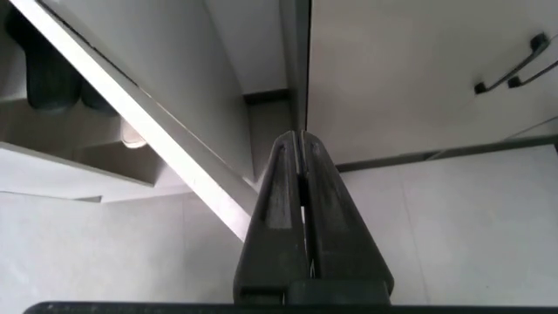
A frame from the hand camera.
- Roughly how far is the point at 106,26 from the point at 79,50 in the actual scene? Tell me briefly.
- Roughly 1.7 inches in a straight line.
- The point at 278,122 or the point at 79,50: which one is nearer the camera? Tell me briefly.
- Should be the point at 79,50.
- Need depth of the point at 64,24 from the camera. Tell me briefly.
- About 7.2 inches.
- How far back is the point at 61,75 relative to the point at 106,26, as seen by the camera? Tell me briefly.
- Close to 7.8 inches.
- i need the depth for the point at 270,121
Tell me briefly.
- Maybe 43.1 inches.
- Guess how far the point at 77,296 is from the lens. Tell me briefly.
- Roughly 38.8 inches.
